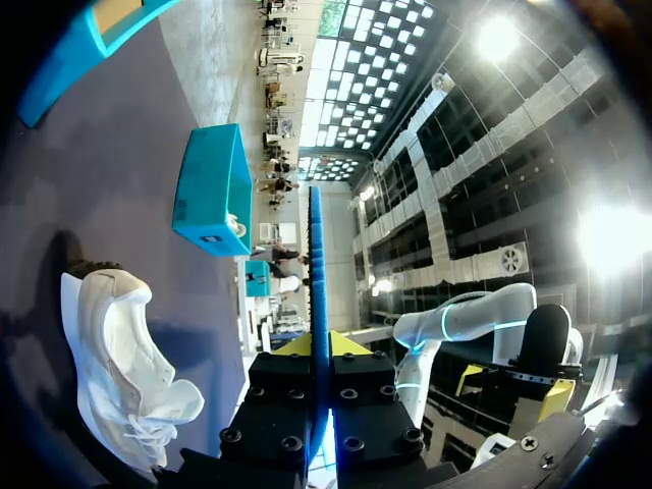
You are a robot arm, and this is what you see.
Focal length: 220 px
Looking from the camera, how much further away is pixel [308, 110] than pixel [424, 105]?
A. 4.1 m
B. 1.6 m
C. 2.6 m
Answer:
B
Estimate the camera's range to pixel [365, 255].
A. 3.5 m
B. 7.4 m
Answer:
B
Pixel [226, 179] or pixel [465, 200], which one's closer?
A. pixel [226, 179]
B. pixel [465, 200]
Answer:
A
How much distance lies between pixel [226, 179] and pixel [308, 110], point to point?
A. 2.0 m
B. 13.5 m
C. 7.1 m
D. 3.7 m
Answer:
C
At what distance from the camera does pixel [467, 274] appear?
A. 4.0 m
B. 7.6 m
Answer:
A
